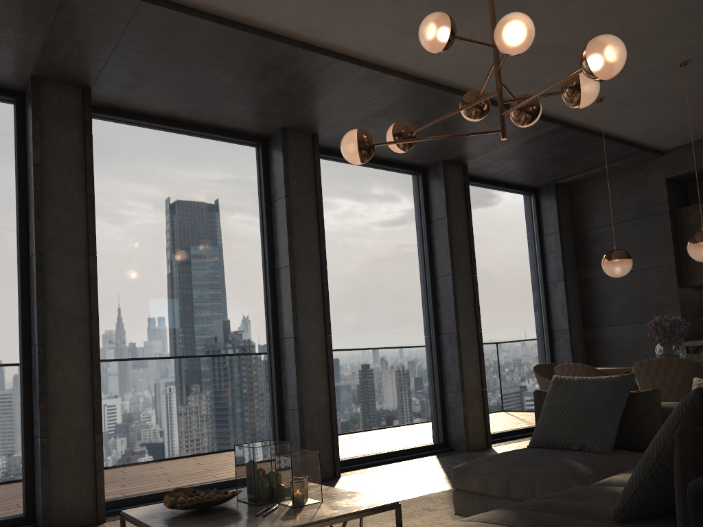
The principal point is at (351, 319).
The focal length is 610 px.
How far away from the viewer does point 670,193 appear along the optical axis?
6699 millimetres

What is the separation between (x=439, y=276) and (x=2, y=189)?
400 cm

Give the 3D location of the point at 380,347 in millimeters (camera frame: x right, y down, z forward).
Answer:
(286, 280, 5944)

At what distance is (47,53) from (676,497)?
414 centimetres

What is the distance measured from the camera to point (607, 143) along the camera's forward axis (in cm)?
616

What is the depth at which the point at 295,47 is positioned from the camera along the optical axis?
3.94 meters

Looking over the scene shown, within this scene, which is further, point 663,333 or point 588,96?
point 663,333

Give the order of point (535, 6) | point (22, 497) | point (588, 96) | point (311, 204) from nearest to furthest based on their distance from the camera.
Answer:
point (588, 96), point (535, 6), point (22, 497), point (311, 204)

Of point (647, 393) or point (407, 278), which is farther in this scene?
point (407, 278)

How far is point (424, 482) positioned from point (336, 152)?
316 centimetres

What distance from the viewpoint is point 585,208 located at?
7.46 m

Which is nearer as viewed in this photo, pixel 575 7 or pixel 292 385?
pixel 575 7

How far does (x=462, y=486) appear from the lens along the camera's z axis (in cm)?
326

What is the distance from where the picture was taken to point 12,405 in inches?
160

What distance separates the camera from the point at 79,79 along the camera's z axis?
13.6 ft

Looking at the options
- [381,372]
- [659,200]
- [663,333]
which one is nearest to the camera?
[663,333]

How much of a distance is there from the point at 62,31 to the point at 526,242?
5.53m

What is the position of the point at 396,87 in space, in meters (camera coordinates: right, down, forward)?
(0.34, -1.76, 4.60)

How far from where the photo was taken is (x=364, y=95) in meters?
4.69

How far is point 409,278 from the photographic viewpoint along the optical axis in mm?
6263

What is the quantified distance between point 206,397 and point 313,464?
2.36 metres

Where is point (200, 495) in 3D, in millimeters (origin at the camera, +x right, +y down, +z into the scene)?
(-700, 821, 2814)

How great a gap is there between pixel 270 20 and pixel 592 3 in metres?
1.99
